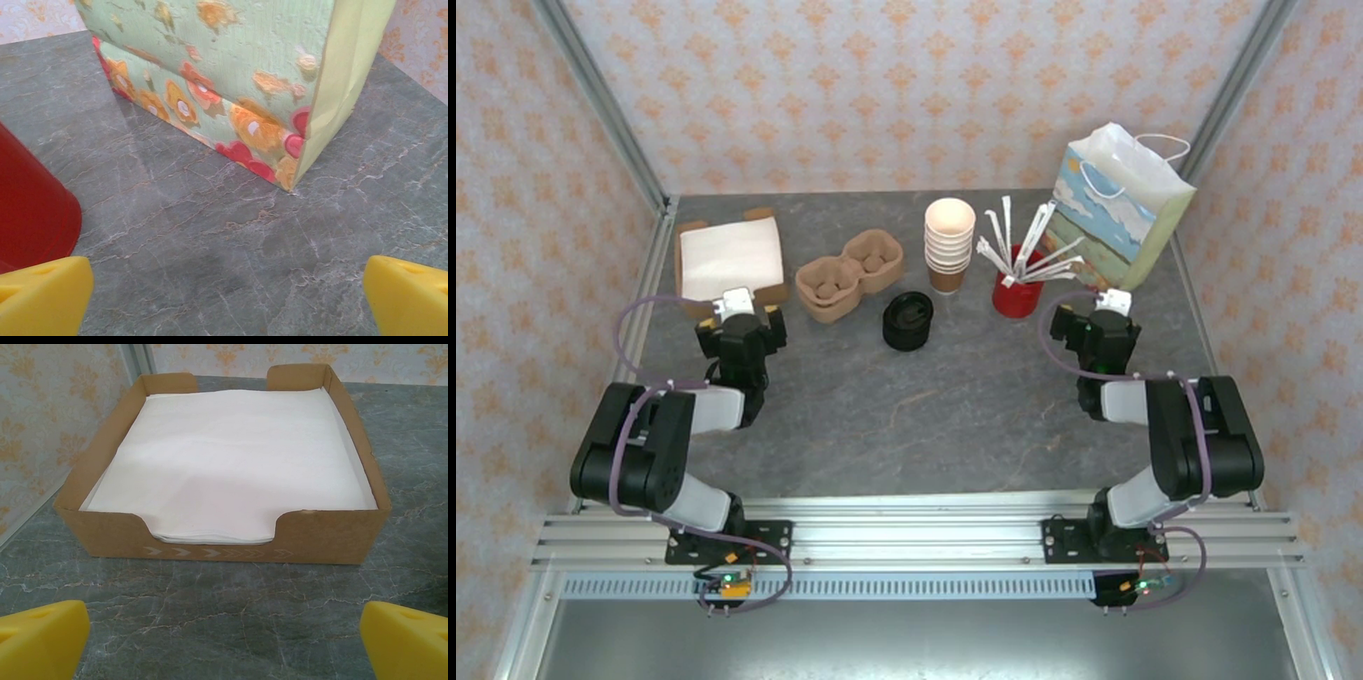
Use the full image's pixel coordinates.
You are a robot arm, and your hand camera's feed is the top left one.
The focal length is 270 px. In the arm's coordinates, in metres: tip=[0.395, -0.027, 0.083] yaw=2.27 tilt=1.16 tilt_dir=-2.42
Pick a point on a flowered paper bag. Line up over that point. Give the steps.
Flowered paper bag: pixel (238, 77)
Where the gripper would land: (236, 315)
Offset right in the picture ≈ 0.007 m
Offset up in the picture ≈ 0.100 m
Picture right, in the arm's axes = (cos(yaw), sin(yaw)) = (cos(2.27), sin(2.27)) = (-0.644, 0.765)
Picture up, in the arm's axes = (-sin(yaw), cos(yaw)) = (-0.765, -0.644)
Move = offset right * picture right + offset up * picture up = 0.007 * (-0.644, 0.765) + 0.100 * (-0.765, -0.644) = (-0.081, -0.059) m
New position = tip + move = (0.395, -0.027) + (-0.081, -0.059) = (0.314, -0.086) m
Length of the move = sqrt((-0.081)^2 + (-0.059)^2) = 0.100 m
Already lined up (within 0.02 m)? 0.100 >= 0.02, so no
